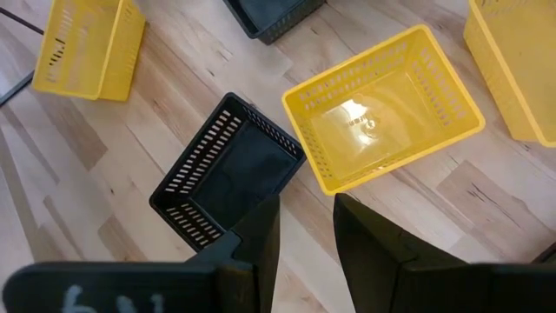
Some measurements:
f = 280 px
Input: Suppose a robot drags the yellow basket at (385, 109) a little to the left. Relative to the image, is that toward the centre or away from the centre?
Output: toward the centre
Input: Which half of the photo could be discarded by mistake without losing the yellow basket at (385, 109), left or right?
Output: left
